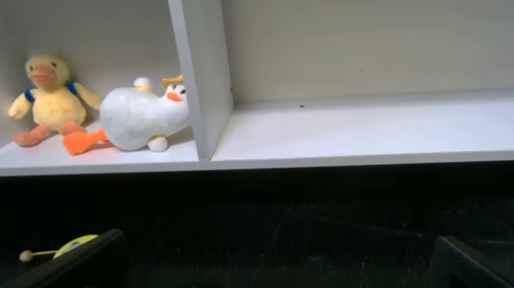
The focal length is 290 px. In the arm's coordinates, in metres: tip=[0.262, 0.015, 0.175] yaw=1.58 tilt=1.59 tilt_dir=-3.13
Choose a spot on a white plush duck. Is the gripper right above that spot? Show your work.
White plush duck: pixel (144, 117)
Where the gripper would land: below the image
Gap right in the image: about -0.147 m
Gap up in the image: about 0.232 m
Image right, in the arm's axes = (cos(yaw), sin(yaw)) = (cos(1.58), sin(1.58)) = (-0.009, 1.000)
Image up, in the arm's axes = (-sin(yaw), cos(yaw)) = (-1.000, -0.009)
Move = gap right * image right + gap up * image up = -0.147 * (-0.009, 1.000) + 0.232 * (-1.000, -0.009) = (-0.231, -0.149) m
Goal = tip + move = (0.262, 0.015) + (-0.231, -0.149) = (0.031, -0.134) m
Length of the move = sqrt((-0.231)^2 + (-0.149)^2) = 0.275 m
Lined up (within 0.02 m)? 0.275 >= 0.02, so no
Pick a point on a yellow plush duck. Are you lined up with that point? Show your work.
Yellow plush duck: pixel (59, 109)
Where the gripper would land: below the image
Gap right in the image: about -0.307 m
Gap up in the image: about 0.309 m
Image right, in the arm's axes = (cos(yaw), sin(yaw)) = (cos(1.58), sin(1.58)) = (-0.009, 1.000)
Image up, in the arm's axes = (-sin(yaw), cos(yaw)) = (-1.000, -0.009)
Move = gap right * image right + gap up * image up = -0.307 * (-0.009, 1.000) + 0.309 * (-1.000, -0.009) = (-0.306, -0.310) m
Goal = tip + move = (0.262, 0.015) + (-0.306, -0.310) = (-0.044, -0.295) m
Length of the move = sqrt((-0.306)^2 + (-0.310)^2) = 0.436 m
Lined up (within 0.02 m)? 0.436 >= 0.02, so no
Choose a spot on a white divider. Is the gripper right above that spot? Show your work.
White divider: pixel (194, 4)
Where the gripper would land: below the image
Gap right in the image: about -0.068 m
Gap up in the image: about 0.243 m
Image right, in the arm's axes = (cos(yaw), sin(yaw)) = (cos(1.58), sin(1.58)) = (-0.009, 1.000)
Image up, in the arm's axes = (-sin(yaw), cos(yaw)) = (-1.000, -0.009)
Move = gap right * image right + gap up * image up = -0.068 * (-0.009, 1.000) + 0.243 * (-1.000, -0.009) = (-0.242, -0.070) m
Goal = tip + move = (0.262, 0.015) + (-0.242, -0.070) = (0.020, -0.055) m
Length of the move = sqrt((-0.242)^2 + (-0.070)^2) = 0.252 m
Lined up (within 0.02 m)? 0.252 >= 0.02, so no
